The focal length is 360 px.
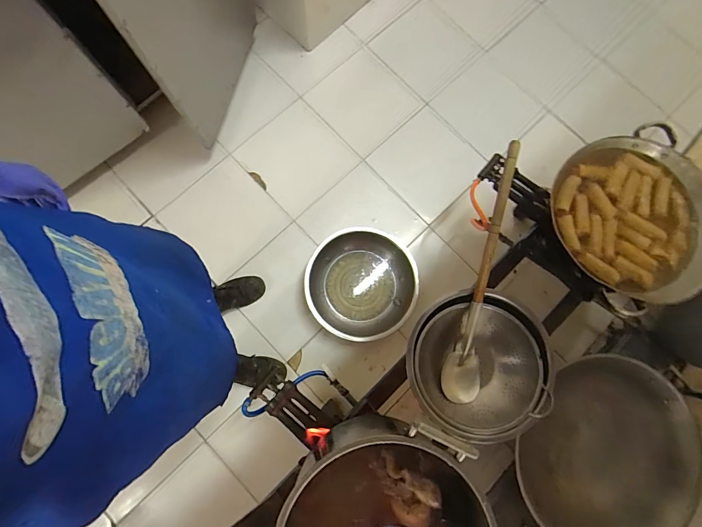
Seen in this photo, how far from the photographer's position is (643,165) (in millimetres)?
1006

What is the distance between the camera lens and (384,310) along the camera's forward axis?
139.1cm

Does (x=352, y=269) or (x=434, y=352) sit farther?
(x=352, y=269)

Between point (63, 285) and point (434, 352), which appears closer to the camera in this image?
point (63, 285)

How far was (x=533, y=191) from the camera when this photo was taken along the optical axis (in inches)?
45.13

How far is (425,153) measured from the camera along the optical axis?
1.49 m

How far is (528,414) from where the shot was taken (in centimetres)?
95.4

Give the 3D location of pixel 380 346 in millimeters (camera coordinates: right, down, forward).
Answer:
(111, 315, 1377)

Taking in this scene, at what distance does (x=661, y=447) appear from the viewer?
3.679 ft

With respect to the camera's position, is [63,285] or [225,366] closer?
[63,285]

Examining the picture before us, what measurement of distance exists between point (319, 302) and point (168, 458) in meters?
0.76

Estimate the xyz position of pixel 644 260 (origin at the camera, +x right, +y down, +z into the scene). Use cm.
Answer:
(78.6, -0.7, 97.3)

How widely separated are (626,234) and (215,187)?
1.37 meters

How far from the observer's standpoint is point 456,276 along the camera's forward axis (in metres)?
1.42

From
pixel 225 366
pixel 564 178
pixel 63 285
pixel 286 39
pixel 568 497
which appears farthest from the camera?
pixel 286 39

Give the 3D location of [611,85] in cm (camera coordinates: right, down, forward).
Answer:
(110.3, -75.4, 153.7)

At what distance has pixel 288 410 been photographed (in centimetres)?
102.5

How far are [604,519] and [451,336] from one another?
2.501ft

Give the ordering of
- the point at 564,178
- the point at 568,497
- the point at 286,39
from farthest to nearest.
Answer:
the point at 286,39 → the point at 568,497 → the point at 564,178

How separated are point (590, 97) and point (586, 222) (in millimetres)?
917

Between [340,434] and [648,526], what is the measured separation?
3.324 feet

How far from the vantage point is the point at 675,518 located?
1.05m

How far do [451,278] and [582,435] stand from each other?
2.264 feet
